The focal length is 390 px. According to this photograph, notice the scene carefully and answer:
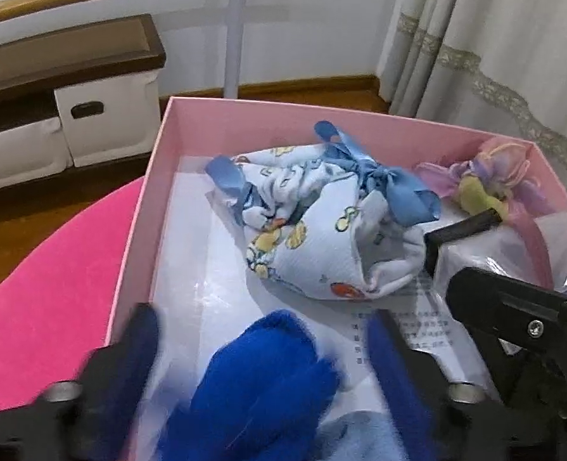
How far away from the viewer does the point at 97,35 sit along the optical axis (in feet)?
4.149

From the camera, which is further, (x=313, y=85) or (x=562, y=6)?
(x=313, y=85)

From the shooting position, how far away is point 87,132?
1.324m

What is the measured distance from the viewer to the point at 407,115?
5.676 ft

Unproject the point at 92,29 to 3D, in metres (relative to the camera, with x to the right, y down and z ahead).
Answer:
(-0.713, -0.757, 1.268)

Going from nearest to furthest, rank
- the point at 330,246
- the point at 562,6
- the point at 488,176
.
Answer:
1. the point at 330,246
2. the point at 488,176
3. the point at 562,6

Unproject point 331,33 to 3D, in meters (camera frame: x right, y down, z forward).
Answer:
(0.243, -0.948, 1.793)

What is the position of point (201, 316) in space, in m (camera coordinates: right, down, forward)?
(-0.055, 0.059, 0.266)

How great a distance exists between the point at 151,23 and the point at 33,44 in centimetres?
47.1

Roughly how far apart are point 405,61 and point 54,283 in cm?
174.5

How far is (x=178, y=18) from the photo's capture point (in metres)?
1.435

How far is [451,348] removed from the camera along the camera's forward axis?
27.3 centimetres

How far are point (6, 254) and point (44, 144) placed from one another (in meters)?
0.435

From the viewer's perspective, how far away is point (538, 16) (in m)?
1.011

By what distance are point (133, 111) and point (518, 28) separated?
1.424 m

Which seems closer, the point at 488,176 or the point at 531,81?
the point at 488,176

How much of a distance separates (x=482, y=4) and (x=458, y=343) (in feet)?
4.624

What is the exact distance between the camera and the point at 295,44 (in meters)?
1.774

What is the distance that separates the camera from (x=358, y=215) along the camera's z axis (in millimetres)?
256

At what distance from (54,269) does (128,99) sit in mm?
1189

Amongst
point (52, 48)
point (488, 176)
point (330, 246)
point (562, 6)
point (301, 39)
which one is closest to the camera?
point (330, 246)

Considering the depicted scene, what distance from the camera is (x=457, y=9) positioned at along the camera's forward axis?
124.2 cm

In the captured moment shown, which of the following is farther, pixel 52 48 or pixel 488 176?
pixel 52 48
